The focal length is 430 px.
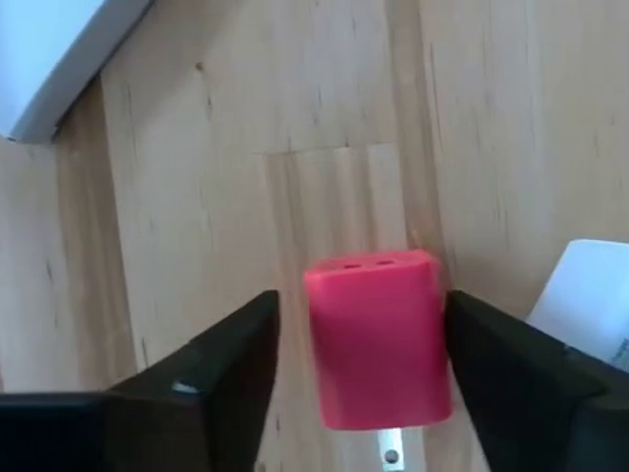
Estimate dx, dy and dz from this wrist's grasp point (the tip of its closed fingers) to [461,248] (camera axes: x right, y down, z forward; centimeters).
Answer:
(3.0, -1.6, 2.0)

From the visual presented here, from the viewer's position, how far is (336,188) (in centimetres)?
13.0

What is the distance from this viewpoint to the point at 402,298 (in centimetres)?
9.5

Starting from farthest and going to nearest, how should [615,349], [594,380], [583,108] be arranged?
[583,108], [615,349], [594,380]

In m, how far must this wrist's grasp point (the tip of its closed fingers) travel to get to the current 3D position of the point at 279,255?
0.038

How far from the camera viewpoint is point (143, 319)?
0.447 feet

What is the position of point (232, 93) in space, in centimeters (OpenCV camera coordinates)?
(-2.5, -4.3, 13.0)

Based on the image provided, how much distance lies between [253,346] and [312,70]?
0.088 metres

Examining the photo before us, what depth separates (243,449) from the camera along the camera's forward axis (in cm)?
7.4

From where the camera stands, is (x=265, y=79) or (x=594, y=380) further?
(x=265, y=79)

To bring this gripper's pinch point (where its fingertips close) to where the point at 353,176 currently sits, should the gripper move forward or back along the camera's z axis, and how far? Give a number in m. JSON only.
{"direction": "forward", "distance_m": 0.021}

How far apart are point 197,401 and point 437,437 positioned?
10.4cm

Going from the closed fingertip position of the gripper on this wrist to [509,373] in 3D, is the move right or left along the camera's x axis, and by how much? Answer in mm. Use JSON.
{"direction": "right", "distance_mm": 20}

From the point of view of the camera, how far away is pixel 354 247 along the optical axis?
0.131 metres

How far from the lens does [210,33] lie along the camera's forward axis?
0.130m

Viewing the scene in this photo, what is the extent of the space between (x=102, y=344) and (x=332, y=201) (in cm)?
8.6

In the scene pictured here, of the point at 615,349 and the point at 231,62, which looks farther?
the point at 231,62

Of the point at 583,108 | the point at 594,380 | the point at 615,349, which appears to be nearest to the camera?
the point at 594,380

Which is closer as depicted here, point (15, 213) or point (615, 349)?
point (615, 349)

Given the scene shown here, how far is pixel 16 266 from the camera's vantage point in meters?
0.137

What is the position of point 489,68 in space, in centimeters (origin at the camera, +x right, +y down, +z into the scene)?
(5.3, -5.0, 12.5)

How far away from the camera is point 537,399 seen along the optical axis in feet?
0.216

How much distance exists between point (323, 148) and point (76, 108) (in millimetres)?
77

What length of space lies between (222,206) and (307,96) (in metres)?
0.042

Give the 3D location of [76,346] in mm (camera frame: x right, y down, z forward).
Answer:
(-76, 35, 138)

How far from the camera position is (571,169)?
12.5 cm

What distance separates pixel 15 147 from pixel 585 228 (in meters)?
0.178
